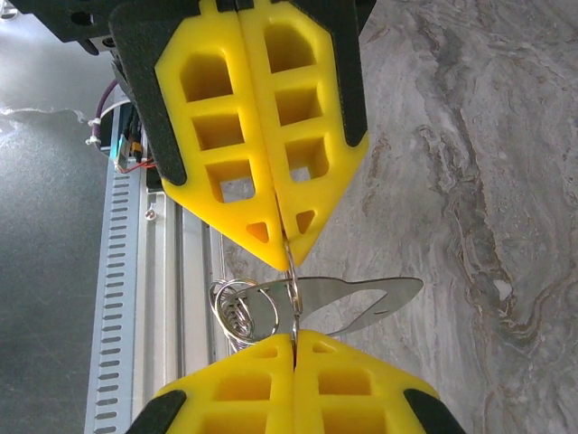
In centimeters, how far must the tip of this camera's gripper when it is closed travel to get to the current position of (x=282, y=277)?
27.9

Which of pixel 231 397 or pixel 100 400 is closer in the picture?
pixel 231 397

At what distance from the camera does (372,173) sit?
43.2cm

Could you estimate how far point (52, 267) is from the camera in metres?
0.370

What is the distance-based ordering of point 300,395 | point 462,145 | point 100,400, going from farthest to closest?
point 462,145 → point 100,400 → point 300,395

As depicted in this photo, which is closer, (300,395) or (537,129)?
(300,395)

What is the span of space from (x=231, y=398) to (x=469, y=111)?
0.516 m

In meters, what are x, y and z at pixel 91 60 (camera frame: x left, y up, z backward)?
(0.285, 0.226, -0.502)

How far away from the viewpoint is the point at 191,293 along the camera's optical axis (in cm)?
36.2

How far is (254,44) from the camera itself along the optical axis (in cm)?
7.8

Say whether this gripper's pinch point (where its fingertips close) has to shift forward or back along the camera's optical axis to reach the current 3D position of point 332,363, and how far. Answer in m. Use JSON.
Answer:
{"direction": "back", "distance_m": 0.020}

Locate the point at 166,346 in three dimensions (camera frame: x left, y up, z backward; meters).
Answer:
(0.119, -0.125, -0.338)

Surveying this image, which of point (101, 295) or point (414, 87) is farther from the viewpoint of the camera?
point (414, 87)

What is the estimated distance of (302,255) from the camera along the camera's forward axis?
0.096m

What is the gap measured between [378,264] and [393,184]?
10.5cm

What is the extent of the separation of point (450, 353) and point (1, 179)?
21.03 inches

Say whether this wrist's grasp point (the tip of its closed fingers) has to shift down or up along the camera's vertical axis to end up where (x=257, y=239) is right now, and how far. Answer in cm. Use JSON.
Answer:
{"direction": "up", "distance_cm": 3.0}

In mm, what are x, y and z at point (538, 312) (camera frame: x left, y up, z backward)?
(-258, -98, -362)

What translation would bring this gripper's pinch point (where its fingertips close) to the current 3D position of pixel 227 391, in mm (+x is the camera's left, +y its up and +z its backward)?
(14, 0, 22)

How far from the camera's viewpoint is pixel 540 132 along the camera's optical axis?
1.537 feet

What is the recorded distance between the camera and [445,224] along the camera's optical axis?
1.326 feet

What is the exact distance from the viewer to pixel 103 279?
1.202ft

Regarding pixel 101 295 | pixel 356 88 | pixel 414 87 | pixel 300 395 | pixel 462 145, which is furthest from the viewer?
pixel 414 87

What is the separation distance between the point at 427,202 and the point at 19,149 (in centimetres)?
50.3

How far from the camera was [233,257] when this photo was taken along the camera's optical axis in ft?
1.247

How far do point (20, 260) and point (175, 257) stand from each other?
0.165 metres

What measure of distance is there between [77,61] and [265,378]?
583 mm
